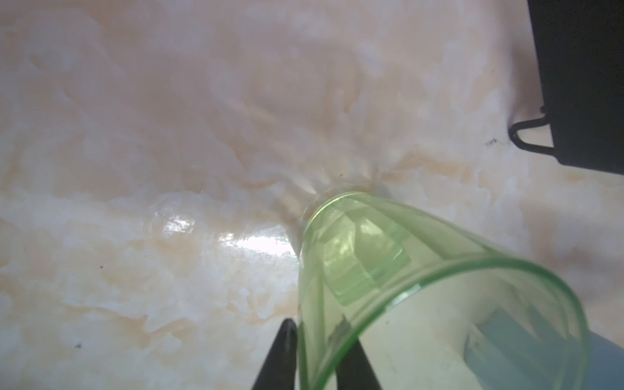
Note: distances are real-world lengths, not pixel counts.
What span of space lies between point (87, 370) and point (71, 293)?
4.5 centimetres

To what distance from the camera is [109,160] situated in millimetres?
125

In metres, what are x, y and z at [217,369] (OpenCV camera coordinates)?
(-0.057, 0.098, 0.166)

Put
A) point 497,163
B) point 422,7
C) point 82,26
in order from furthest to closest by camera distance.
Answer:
point 497,163 > point 422,7 > point 82,26

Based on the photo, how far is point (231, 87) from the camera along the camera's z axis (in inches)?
4.92

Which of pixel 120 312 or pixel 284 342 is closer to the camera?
pixel 284 342

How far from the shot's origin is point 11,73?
0.359ft

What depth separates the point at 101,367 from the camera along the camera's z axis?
153 mm

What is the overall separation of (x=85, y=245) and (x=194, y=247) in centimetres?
5.0

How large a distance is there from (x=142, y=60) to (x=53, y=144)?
0.053 meters

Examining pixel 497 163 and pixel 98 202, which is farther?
pixel 497 163

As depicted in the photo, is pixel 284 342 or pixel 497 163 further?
pixel 497 163

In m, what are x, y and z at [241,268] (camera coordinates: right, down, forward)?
(-0.039, 0.038, 0.151)

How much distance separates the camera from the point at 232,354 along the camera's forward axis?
6.49 inches

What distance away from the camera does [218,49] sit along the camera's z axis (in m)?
0.120

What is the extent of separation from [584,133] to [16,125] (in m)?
0.249

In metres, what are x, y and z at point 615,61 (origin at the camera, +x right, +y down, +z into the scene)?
(0.110, -0.045, 0.094)

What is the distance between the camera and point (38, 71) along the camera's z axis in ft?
0.364

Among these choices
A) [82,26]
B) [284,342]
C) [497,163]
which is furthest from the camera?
[497,163]

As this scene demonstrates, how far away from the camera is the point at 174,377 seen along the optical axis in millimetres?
162

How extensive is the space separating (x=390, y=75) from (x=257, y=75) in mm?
68

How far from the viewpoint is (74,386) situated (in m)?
0.153

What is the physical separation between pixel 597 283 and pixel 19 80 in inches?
14.54
